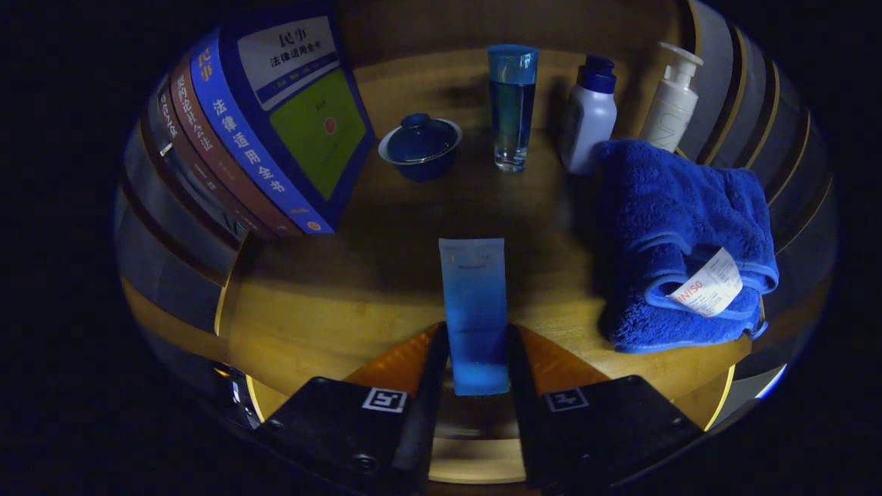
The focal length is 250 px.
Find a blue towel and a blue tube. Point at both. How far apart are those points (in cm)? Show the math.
Blue towel: pixel (682, 208), depth ≈ 10.5 cm
Blue tube: pixel (475, 329), depth ≈ 12.8 cm
Difference across the image ≈ 13.8 cm
Depth difference = 12.8 - 10.5 = 2.3 cm
Total distance = √(difference across the image² + depth difference²) = √(13.8² + 2.3²) = 14.0 cm
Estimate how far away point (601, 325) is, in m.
0.143
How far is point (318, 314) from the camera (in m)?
0.157
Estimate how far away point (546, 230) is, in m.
0.190
